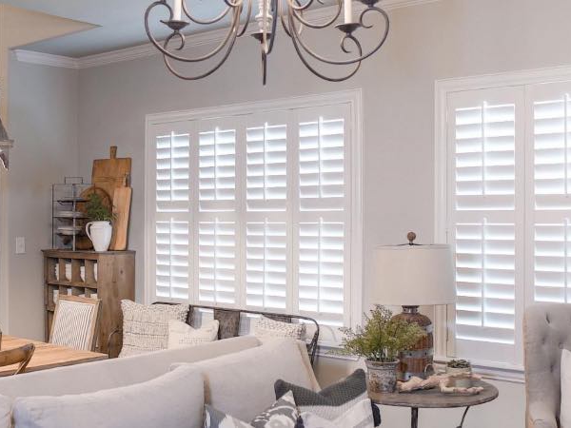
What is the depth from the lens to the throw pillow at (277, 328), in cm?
416.8
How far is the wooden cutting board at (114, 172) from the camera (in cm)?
536.7
